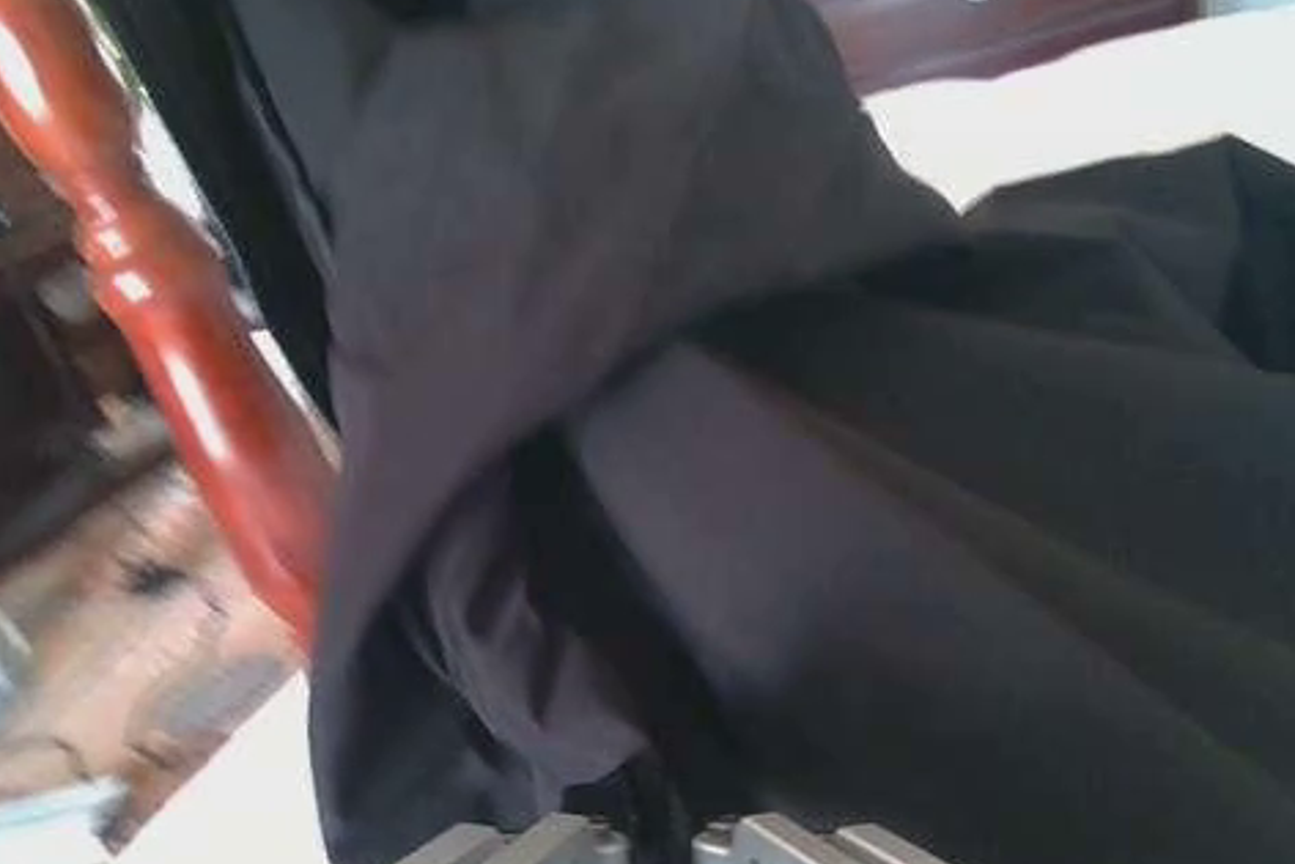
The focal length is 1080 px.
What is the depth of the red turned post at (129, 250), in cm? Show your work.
Physical span ≈ 7.2 cm
Opposite edges: (88, 273), (186, 219)
Apparent span = √((186 − 88)² + (273 − 219)²) = 112 px
Depth = focal length × physical span / apparent span = 1080 × 7.2 / 112 = 69.4 cm
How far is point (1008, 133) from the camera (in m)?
1.168
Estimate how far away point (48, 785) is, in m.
1.879
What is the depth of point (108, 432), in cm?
348.8
